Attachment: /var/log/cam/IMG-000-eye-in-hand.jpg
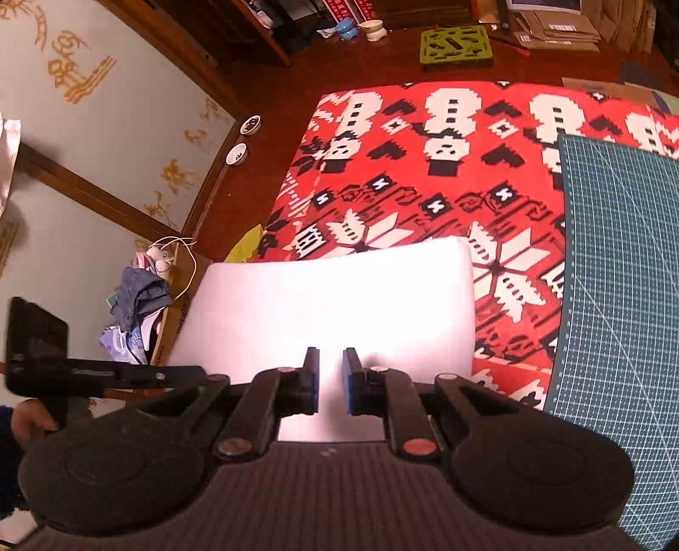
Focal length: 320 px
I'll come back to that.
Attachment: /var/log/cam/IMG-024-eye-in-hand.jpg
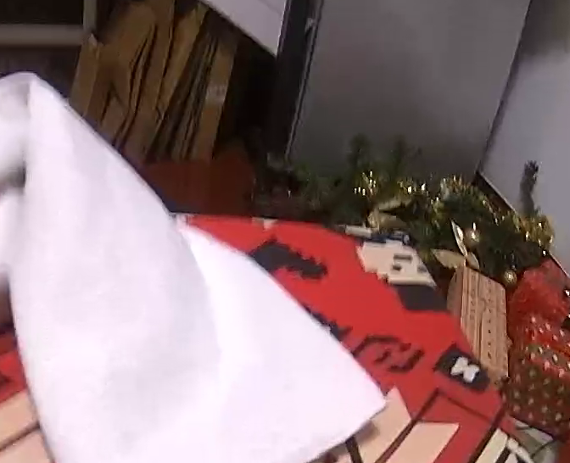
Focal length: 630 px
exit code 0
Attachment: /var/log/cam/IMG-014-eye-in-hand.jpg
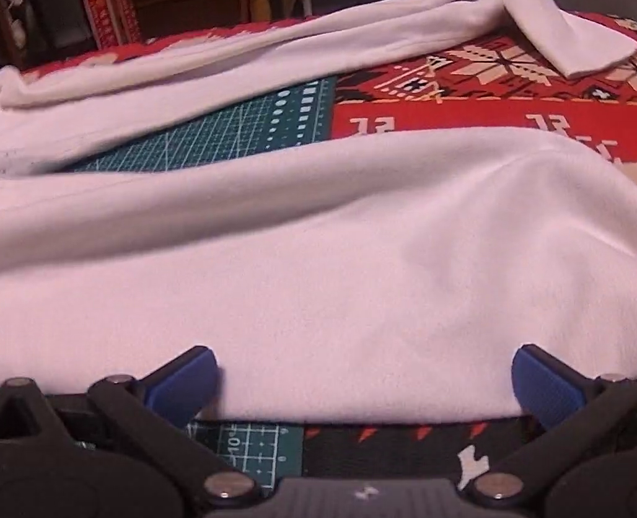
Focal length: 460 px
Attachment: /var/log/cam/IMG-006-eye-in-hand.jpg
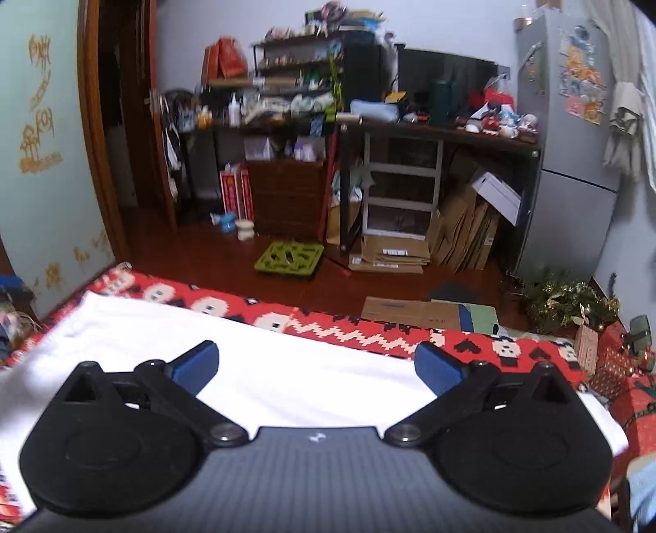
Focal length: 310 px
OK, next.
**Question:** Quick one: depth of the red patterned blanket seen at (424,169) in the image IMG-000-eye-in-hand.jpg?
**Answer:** 31.4 cm

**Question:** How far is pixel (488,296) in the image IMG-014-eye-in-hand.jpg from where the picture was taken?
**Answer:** 16.2 cm

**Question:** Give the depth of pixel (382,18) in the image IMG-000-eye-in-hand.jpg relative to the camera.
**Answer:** 123.9 cm

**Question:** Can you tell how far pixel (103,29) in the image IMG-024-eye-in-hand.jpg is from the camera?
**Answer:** 149.8 cm

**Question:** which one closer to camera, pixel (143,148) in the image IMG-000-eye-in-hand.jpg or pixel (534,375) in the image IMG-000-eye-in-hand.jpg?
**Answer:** pixel (534,375) in the image IMG-000-eye-in-hand.jpg

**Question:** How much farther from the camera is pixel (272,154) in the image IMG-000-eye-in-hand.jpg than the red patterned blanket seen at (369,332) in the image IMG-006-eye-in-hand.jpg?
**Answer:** 83.3 cm

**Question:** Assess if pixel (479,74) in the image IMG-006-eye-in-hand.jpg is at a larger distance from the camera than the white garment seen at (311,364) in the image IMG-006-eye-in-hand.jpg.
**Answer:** yes

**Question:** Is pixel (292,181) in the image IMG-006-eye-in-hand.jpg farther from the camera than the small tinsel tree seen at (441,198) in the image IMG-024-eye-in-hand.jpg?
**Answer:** yes

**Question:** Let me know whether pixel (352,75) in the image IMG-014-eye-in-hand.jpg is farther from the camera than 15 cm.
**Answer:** yes

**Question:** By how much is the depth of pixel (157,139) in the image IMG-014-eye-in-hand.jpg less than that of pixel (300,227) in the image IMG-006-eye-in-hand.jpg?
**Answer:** 154.7 cm

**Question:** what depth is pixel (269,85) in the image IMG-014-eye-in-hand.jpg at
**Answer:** 31.5 cm

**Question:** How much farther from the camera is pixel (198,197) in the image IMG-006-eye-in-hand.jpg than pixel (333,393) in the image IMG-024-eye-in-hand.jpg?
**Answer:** 226.8 cm

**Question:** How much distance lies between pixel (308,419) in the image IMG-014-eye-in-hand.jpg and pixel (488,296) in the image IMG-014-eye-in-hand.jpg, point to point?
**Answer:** 7.8 cm

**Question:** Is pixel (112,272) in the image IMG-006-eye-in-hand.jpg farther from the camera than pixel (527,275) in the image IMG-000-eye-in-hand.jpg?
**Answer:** yes

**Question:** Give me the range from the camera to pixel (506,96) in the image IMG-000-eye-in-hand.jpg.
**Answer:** 29.5 cm

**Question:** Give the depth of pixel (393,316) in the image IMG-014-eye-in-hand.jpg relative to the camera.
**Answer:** 16.6 cm

